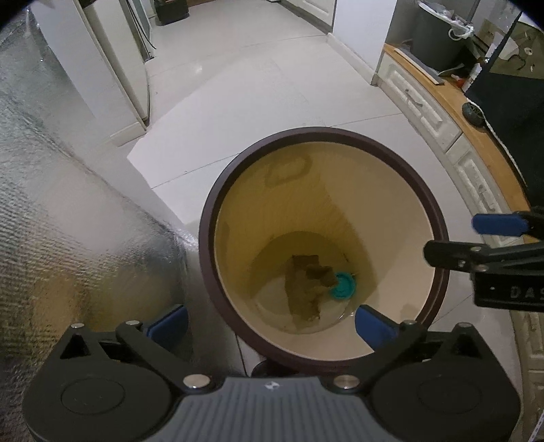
From the camera, how far is the point at (333, 380)? 6.1 centimetres
the camera and the point at (366, 79) more than 200 centimetres apart? Reply YES or NO. NO
So how far away from us is the point at (307, 161) in this picture? 29.5 centimetres
Is the point at (243, 135) more distant from the camera than 210 centimetres? Reply YES or NO. NO
Does the point at (116, 183) appear deeper in the image than the point at (150, 159)? Reply YES or NO. NO
How far does the camera sit from the point at (466, 178)? 72.5 centimetres
Work out how far the point at (116, 183) is from the point at (366, 79). 122.4 centimetres
Now find how far the point at (243, 135) is from the point at (333, 380). 94.4 centimetres
